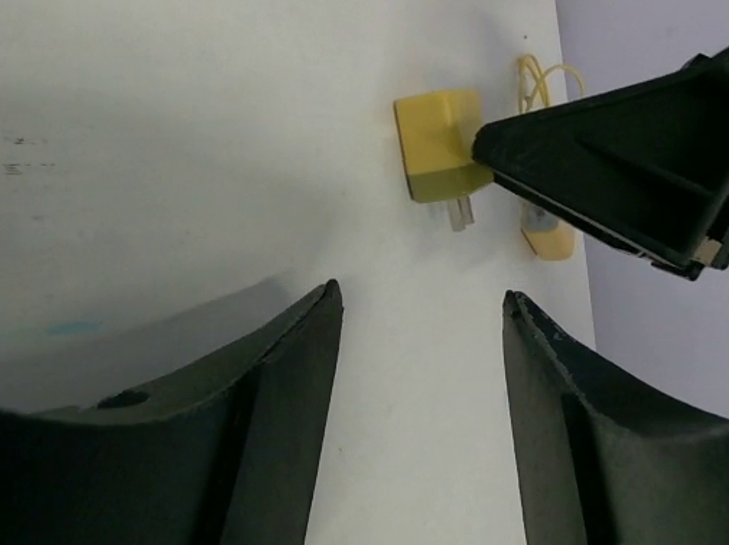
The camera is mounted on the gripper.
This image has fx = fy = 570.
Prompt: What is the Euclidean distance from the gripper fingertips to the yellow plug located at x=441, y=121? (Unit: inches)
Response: 3.9 in

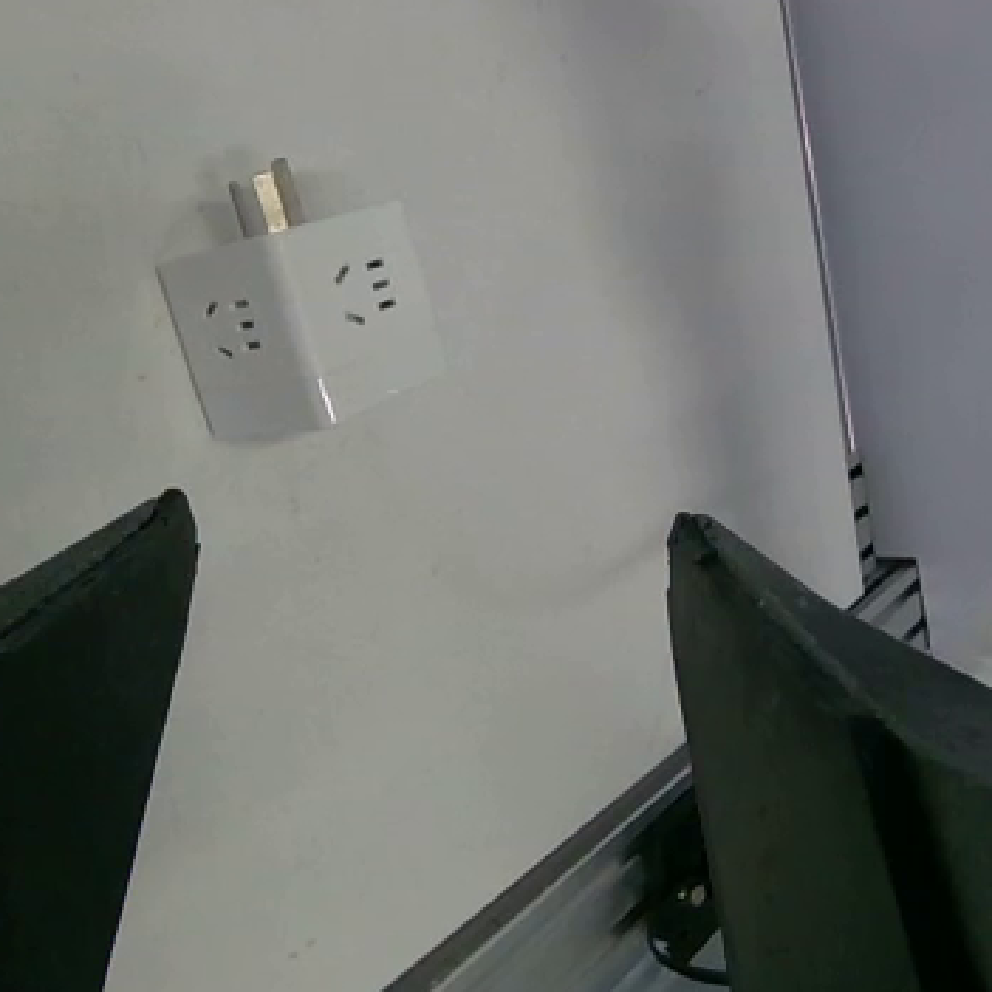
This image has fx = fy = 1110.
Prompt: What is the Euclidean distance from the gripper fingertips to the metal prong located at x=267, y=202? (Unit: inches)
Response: 8.5 in

